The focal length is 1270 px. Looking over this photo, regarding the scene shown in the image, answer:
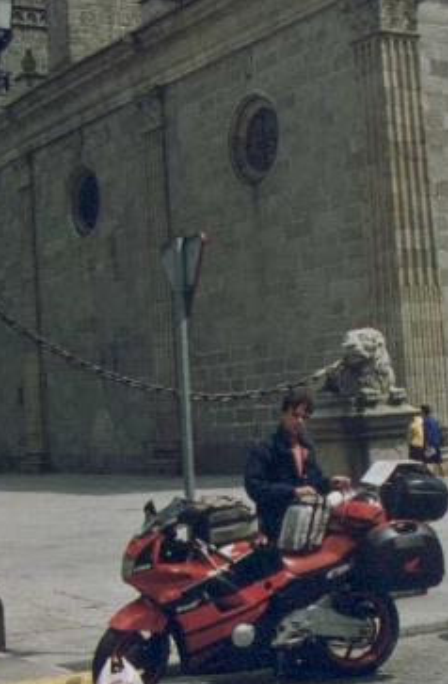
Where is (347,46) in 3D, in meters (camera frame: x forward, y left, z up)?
(19.07, -1.84, 4.41)

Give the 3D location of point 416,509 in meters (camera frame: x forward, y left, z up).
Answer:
(7.75, -1.18, -1.03)

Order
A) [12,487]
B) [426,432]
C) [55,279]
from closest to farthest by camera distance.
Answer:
[426,432] → [12,487] → [55,279]

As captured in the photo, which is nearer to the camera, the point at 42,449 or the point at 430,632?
the point at 430,632

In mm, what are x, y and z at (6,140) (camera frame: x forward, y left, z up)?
(26451, 4529, 4193)

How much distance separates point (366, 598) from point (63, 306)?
743 inches

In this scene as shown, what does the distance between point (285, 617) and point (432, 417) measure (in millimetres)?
10321

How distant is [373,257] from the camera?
60.8ft

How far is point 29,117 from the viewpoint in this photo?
85.1 ft

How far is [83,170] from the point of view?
83.3 feet

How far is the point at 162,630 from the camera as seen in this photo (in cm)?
687

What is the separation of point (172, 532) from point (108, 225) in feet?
60.1

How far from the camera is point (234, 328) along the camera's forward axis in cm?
2060

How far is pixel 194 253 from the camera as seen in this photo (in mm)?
8293

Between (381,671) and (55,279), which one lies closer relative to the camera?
(381,671)

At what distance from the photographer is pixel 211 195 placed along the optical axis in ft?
71.7

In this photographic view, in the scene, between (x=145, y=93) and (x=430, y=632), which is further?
(x=145, y=93)

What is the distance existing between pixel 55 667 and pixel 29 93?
19438mm

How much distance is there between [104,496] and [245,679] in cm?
1090

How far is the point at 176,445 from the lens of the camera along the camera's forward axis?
67.2ft

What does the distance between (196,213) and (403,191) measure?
4820 mm

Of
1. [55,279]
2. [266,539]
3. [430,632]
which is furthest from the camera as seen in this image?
[55,279]

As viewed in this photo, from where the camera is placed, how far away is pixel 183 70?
22163 mm
